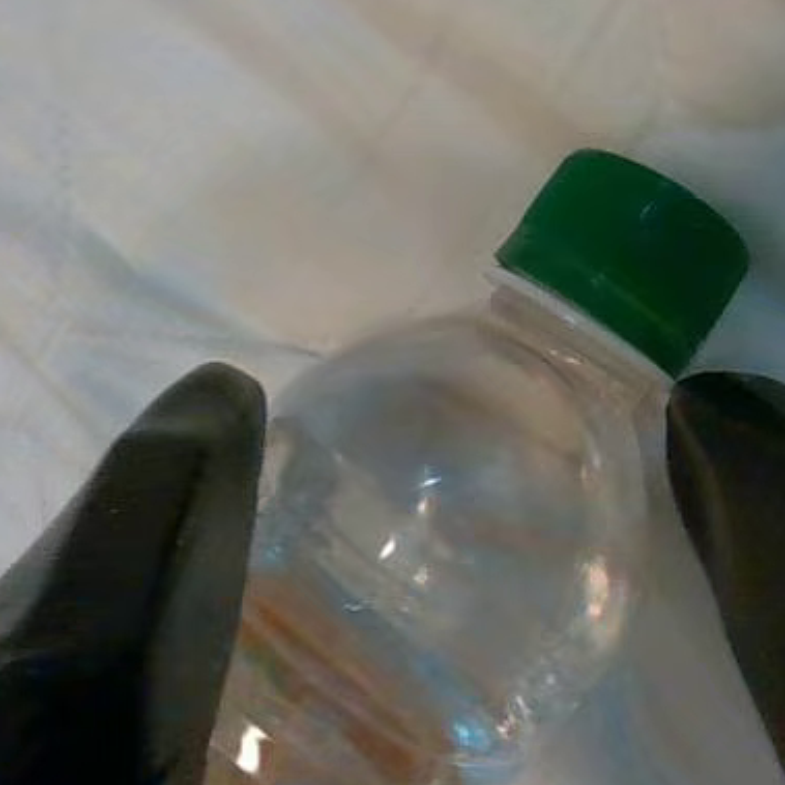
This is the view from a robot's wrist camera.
Q1. How wide is the green cap at column 626, row 255, for grasping purposes?
A1. 1.8 centimeters

Q2. How long is it, the green cap at column 626, row 255?
A2. 2.6 centimeters

Q3. Please report the distance between the lens and the green cap at column 626, row 255.
A3. 9.3 centimeters

Q4. Range to the bottle at column 450, row 539?
A4. 10.3 centimeters

